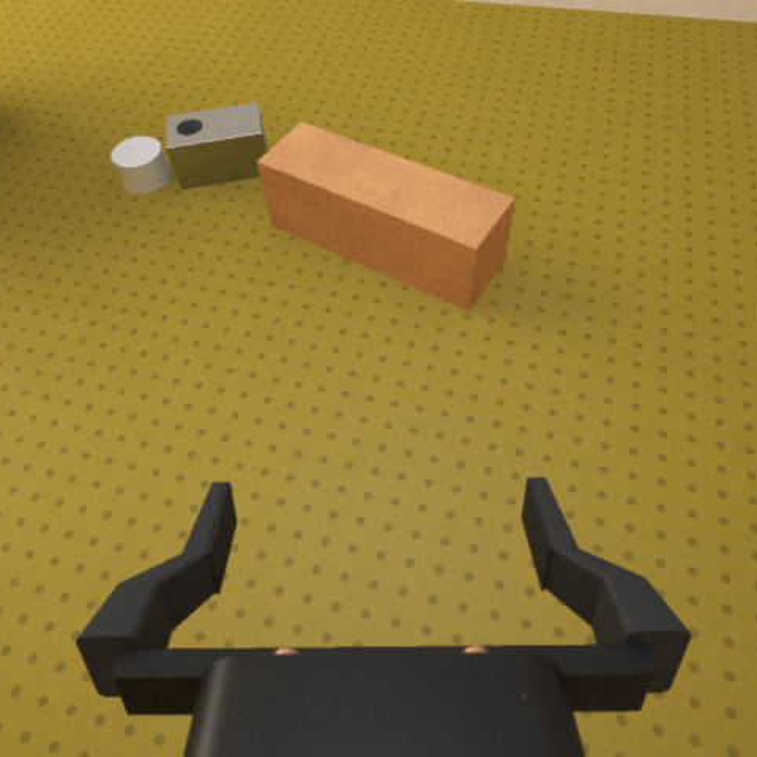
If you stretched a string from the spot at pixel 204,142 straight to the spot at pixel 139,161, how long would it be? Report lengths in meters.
0.057
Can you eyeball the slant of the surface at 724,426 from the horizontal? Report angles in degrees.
0
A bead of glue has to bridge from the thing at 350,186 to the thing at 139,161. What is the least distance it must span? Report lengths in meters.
0.109
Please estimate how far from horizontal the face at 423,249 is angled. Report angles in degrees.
90
